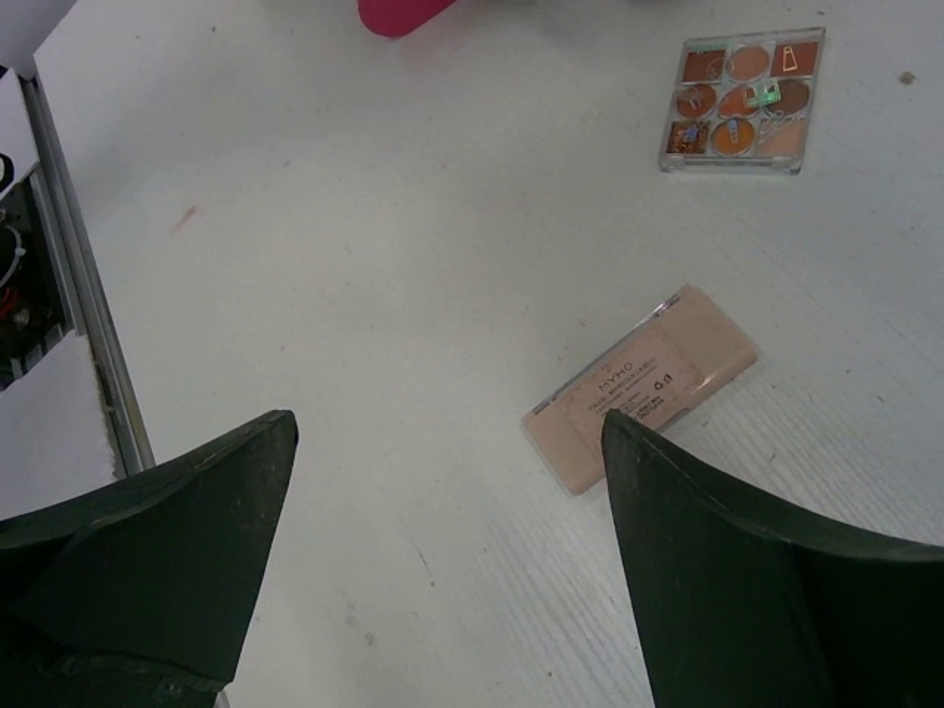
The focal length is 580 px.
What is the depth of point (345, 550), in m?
0.33
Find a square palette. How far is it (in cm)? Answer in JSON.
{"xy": [745, 87], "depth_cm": 28.4}
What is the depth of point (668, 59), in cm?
31.3
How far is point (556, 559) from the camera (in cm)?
27.7
